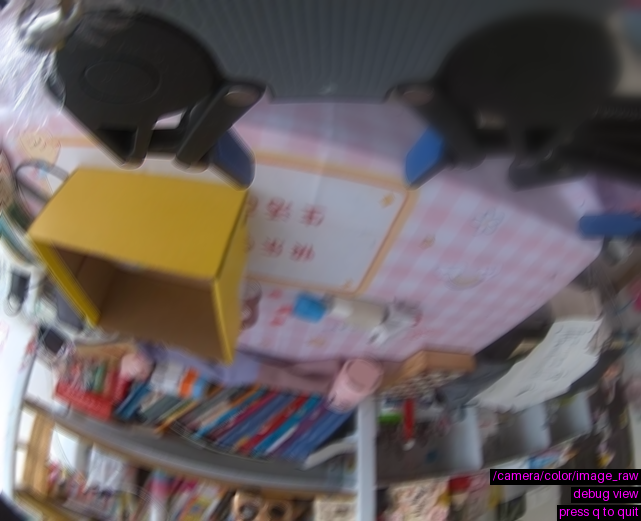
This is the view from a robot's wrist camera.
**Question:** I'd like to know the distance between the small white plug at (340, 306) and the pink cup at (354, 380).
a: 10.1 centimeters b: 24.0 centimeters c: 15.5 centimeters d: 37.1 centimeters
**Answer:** b: 24.0 centimeters

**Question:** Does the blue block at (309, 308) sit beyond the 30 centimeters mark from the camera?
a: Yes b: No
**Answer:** a: Yes

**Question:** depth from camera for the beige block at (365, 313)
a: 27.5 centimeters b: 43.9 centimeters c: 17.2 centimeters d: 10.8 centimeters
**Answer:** b: 43.9 centimeters

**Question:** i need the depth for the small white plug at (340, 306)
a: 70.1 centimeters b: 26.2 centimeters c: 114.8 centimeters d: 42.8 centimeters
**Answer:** d: 42.8 centimeters

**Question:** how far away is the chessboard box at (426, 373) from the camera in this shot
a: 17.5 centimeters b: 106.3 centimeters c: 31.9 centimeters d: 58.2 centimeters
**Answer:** d: 58.2 centimeters

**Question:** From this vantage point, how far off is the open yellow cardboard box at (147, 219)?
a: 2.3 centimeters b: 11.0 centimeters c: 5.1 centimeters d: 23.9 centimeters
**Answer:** d: 23.9 centimeters

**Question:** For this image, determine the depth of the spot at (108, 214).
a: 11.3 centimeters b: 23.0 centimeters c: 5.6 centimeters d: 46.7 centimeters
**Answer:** b: 23.0 centimeters

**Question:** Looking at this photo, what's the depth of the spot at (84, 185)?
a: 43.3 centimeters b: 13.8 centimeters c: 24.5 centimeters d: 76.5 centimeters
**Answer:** c: 24.5 centimeters

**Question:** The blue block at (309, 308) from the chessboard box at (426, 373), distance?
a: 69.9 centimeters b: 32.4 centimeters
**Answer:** b: 32.4 centimeters

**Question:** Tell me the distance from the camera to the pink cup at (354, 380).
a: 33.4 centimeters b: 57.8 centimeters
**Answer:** b: 57.8 centimeters

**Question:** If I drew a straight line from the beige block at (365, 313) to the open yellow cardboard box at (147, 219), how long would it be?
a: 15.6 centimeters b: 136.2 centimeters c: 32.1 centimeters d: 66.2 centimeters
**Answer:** c: 32.1 centimeters

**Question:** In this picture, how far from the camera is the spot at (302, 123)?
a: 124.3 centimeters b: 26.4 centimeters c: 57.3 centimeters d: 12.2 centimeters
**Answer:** b: 26.4 centimeters

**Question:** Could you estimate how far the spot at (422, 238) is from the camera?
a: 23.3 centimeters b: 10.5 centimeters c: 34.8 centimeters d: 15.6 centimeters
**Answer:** c: 34.8 centimeters

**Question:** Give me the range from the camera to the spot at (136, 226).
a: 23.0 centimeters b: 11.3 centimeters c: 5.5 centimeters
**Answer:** a: 23.0 centimeters

